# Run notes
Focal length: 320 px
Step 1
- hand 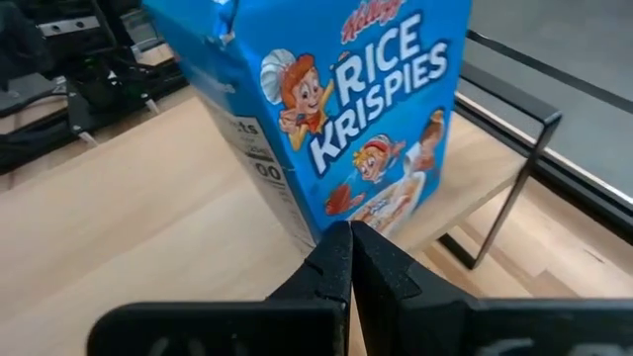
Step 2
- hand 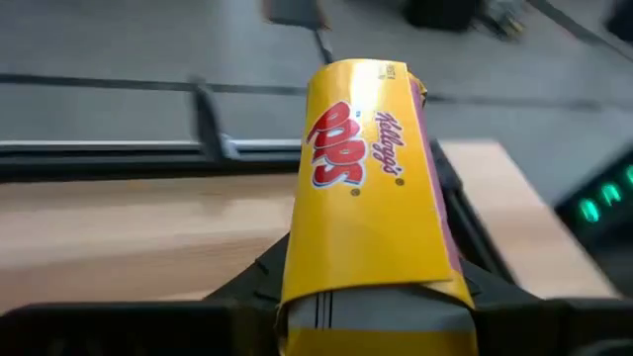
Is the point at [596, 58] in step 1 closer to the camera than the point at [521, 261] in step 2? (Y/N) N
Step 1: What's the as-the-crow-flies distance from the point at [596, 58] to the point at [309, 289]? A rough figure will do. 222 cm
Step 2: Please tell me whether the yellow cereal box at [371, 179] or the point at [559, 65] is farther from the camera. The point at [559, 65]
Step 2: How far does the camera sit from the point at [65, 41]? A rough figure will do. 174 cm
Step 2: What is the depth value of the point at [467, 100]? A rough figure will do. 239 cm
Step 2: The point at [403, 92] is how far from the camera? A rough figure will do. 8 cm
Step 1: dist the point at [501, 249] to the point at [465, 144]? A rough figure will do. 16 cm
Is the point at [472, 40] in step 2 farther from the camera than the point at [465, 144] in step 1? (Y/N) Y
